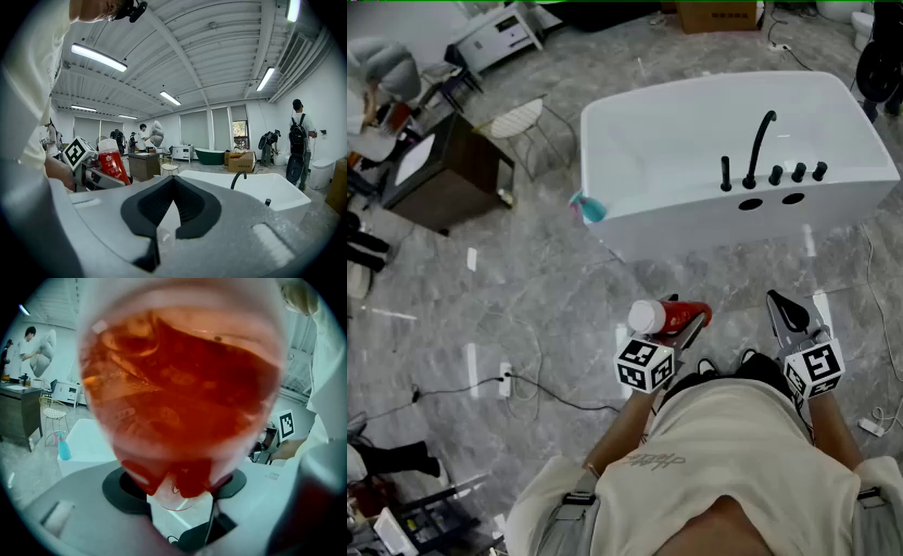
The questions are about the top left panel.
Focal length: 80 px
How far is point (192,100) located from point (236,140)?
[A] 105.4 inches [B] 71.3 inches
[A] 105.4 inches
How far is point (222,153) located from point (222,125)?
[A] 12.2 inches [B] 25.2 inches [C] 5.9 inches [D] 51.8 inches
[D] 51.8 inches
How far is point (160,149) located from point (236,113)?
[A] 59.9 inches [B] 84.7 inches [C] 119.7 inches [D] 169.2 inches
[D] 169.2 inches
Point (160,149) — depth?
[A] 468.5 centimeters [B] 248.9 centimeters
[A] 468.5 centimeters
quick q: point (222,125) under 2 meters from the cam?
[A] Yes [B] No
[B] No
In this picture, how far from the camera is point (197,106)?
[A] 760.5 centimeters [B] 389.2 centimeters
[B] 389.2 centimeters
